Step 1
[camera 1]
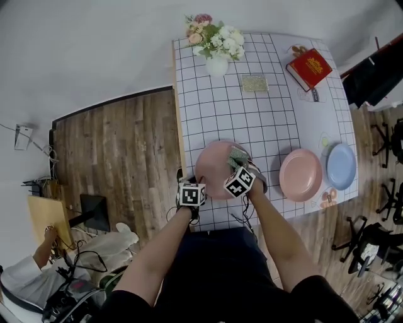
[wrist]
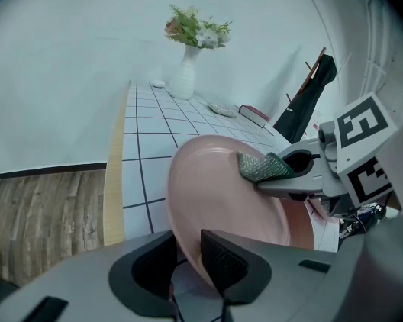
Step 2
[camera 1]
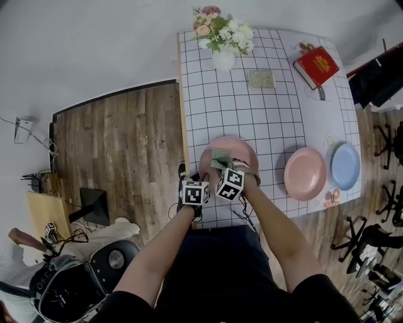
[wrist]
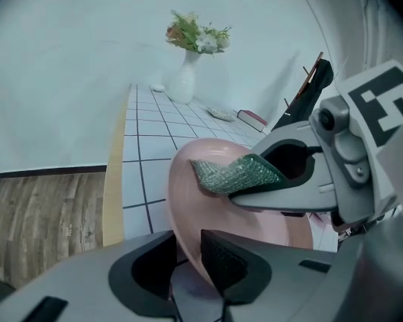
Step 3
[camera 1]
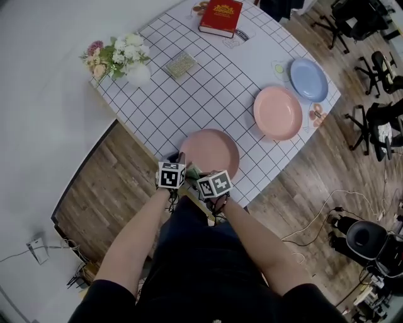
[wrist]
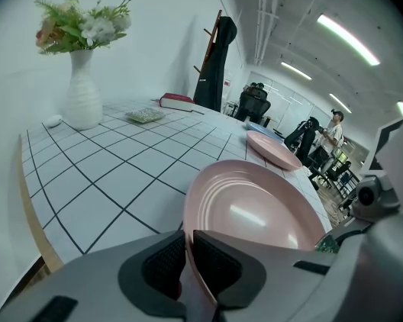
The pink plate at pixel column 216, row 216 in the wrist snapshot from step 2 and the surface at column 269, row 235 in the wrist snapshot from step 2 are 93 millimetres apart.
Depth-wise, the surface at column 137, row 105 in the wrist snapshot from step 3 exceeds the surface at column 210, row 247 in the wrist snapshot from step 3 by 406 millimetres.
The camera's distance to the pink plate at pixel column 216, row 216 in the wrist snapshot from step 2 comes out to 126 millimetres.
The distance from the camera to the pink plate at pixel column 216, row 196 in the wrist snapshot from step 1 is 145 millimetres.
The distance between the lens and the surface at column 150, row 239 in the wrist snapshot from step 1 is 75 millimetres.
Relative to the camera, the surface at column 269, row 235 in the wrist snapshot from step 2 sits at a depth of 135 millimetres.
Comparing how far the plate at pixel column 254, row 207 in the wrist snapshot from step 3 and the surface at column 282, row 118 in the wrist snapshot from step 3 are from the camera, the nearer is the plate at pixel column 254, row 207 in the wrist snapshot from step 3.
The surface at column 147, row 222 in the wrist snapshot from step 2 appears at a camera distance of 95 millimetres.
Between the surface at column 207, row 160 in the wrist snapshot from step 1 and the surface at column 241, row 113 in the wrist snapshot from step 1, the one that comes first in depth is the surface at column 207, row 160 in the wrist snapshot from step 1.
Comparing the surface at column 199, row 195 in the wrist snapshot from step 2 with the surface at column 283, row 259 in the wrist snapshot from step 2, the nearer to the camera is the surface at column 283, row 259 in the wrist snapshot from step 2.
